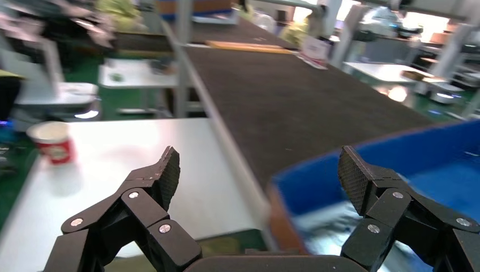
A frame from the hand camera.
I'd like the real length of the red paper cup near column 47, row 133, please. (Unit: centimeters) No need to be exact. 12
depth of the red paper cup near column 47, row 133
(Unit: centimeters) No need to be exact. 64
